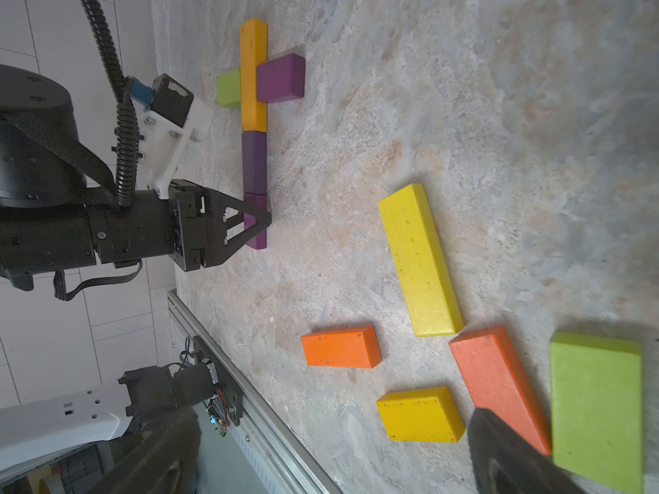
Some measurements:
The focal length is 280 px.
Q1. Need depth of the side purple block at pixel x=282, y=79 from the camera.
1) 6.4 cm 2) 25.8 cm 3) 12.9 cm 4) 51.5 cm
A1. 2) 25.8 cm

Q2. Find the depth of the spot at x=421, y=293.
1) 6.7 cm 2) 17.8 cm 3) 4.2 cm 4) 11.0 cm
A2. 2) 17.8 cm

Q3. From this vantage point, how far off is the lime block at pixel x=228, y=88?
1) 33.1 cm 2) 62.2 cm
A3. 1) 33.1 cm

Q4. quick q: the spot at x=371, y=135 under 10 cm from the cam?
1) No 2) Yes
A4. 1) No

